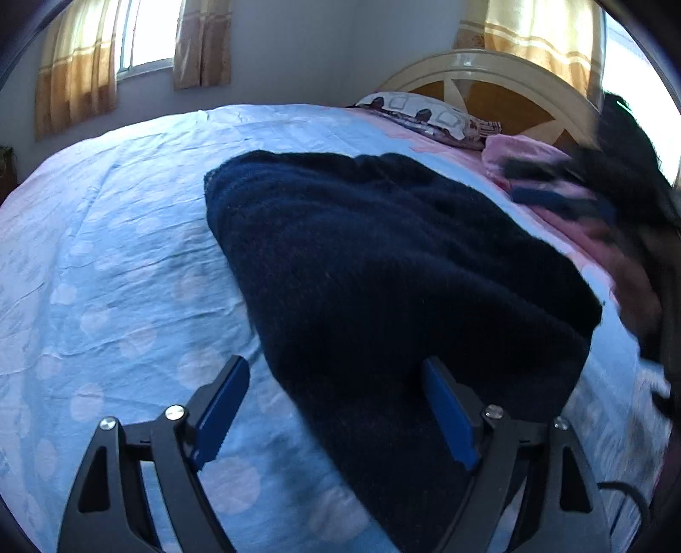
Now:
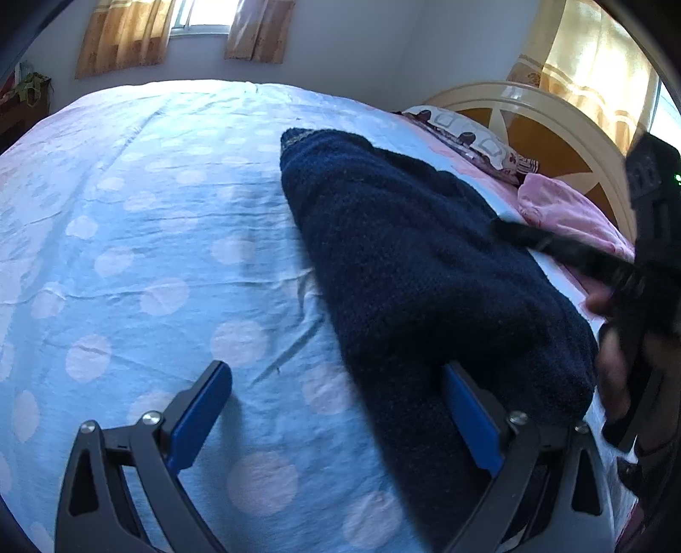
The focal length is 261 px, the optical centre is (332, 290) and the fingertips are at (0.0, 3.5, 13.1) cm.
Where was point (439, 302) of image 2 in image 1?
[360, 298]
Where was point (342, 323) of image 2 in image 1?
[268, 338]
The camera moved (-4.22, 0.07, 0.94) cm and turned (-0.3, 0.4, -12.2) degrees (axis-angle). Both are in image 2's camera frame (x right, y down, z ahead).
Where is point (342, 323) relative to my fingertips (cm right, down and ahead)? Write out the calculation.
Same point in image 1: (268, 338)
Lens distortion: small
With the camera's turn undone = (268, 338) rotated by (0.3, -0.4, 12.2) degrees = (258, 322)
Parallax in x = 258 − 342 = -84 px
Pixels from centre = 258 − 332 = -74 px
Depth = (focal length × move right − pixels from centre × move ahead) / parallax = (261 × (-4.22) − (-74) × 0.94) / (-84) = (-1101.42 − (-69.56)) / (-84) = -1031.86 / (-84) = 12.3 cm
Right of the camera = (x − centre x) × depth / focal length = (342 − 332) × 12.3 / 261 = 0.5 cm
Down from the camera = (y − centre y) × depth / focal length = (323 − 290) × 12.3 / 261 = 1.6 cm
Offset = (right, down, depth) − fingertips = (0.5, 1.6, 12.3) − (0.0, 3.5, 13.1) = (0.5, -1.9, -0.8) cm
Between the fingers? no
